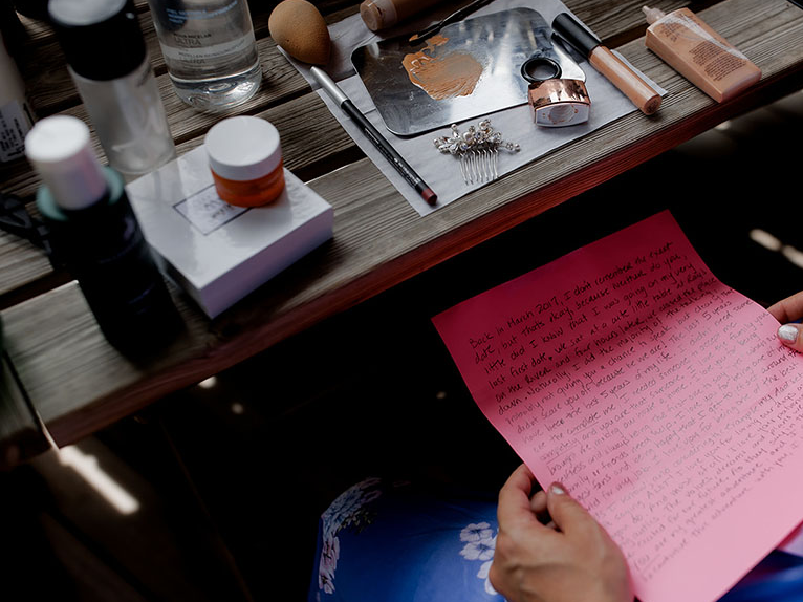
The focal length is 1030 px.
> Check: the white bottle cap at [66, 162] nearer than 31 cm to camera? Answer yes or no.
No
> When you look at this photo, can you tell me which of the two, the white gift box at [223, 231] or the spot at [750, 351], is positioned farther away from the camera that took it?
The spot at [750, 351]
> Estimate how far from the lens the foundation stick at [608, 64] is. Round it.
72 cm
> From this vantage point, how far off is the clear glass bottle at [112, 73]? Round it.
56 cm
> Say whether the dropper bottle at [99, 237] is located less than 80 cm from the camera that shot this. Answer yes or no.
Yes
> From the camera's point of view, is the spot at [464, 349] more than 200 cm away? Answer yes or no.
No
